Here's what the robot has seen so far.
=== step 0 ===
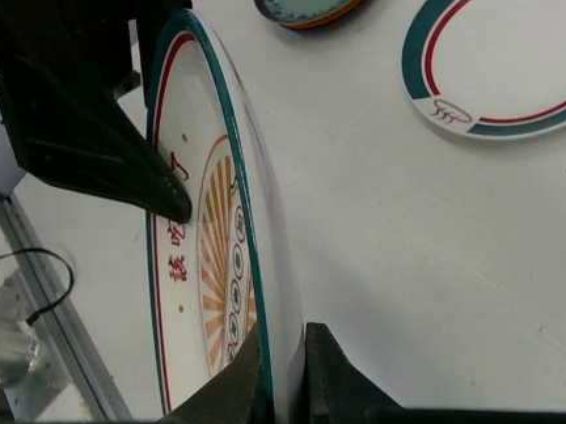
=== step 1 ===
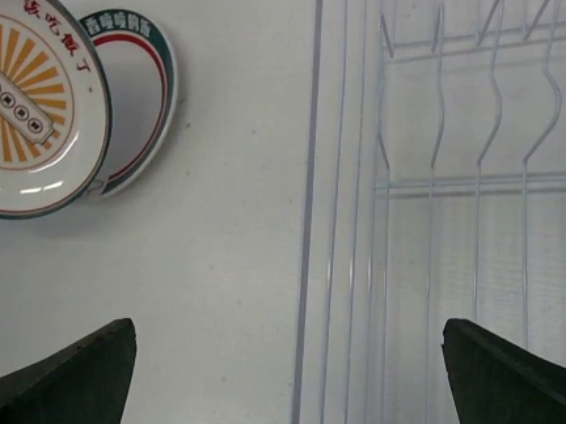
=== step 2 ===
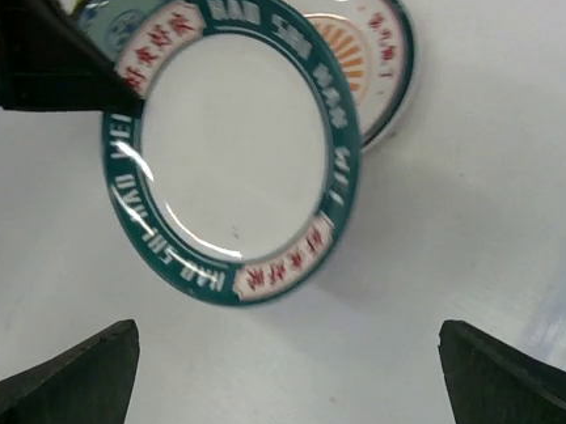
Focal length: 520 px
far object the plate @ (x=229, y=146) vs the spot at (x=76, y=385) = The plate @ (x=229, y=146).
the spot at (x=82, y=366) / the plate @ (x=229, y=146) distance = 25 cm.
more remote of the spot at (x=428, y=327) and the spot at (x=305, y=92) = The spot at (x=428, y=327).
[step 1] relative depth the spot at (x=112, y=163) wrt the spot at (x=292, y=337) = 11 cm.
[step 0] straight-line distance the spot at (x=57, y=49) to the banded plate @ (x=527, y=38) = 41 cm.
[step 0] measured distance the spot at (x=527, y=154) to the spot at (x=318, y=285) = 21 cm.
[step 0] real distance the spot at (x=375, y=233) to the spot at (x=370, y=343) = 10 cm.
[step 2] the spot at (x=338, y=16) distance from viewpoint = 50 cm.
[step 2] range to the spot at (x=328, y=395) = 41 cm.
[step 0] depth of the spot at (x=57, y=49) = 21 cm.
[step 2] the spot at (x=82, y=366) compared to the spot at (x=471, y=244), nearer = The spot at (x=82, y=366).
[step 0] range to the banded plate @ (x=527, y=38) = 46 cm.
